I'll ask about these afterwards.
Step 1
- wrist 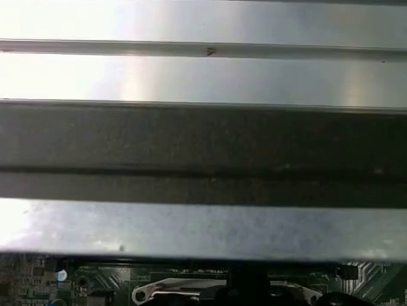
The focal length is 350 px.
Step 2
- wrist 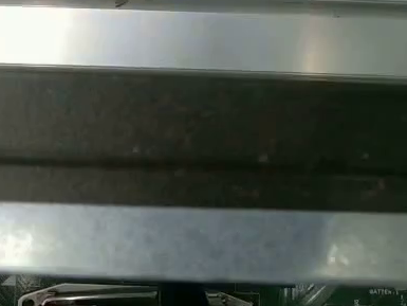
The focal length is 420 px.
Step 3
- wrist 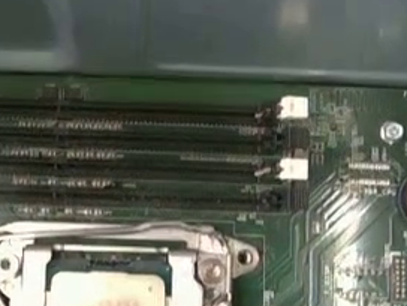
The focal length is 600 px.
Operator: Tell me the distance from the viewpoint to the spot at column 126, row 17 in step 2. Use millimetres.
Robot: approximately 213 millimetres
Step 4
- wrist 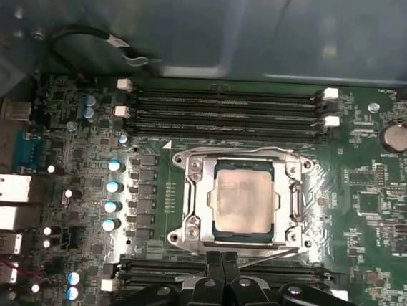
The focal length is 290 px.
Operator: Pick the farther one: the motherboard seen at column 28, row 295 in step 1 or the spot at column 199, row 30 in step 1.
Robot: the spot at column 199, row 30 in step 1
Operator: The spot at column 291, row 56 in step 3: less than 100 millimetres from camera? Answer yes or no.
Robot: no
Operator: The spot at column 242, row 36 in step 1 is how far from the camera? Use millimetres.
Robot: approximately 224 millimetres
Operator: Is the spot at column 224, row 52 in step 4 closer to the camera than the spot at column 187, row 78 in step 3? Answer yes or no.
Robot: yes
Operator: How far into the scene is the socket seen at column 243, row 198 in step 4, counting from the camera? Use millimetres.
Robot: approximately 195 millimetres
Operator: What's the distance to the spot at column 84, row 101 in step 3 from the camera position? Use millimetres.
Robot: approximately 209 millimetres
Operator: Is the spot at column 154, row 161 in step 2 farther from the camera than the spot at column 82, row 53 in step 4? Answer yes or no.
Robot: no
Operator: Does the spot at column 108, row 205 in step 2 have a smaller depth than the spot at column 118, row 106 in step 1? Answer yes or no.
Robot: yes
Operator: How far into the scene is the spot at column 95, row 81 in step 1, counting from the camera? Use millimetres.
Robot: approximately 227 millimetres
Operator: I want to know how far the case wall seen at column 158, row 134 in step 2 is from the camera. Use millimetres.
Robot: approximately 36 millimetres
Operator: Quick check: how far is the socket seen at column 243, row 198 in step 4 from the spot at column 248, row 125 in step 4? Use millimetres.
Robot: approximately 54 millimetres
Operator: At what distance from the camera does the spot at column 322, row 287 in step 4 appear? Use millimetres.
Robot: approximately 186 millimetres
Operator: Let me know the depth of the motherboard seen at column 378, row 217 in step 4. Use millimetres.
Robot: approximately 202 millimetres
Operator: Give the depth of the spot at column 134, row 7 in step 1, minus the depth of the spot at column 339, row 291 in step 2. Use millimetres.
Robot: 33 millimetres
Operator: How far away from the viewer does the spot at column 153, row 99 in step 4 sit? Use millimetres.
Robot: approximately 211 millimetres
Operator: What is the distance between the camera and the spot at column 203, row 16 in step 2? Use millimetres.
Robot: approximately 218 millimetres
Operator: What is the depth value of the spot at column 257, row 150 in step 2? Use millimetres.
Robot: approximately 37 millimetres
